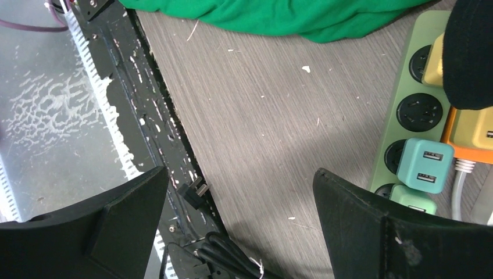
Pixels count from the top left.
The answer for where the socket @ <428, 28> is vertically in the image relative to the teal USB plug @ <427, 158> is up.
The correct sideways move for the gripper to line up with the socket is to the right.
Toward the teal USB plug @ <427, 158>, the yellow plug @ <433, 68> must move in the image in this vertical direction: down.
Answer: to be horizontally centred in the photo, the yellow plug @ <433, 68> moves left.
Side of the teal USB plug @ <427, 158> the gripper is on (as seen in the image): left
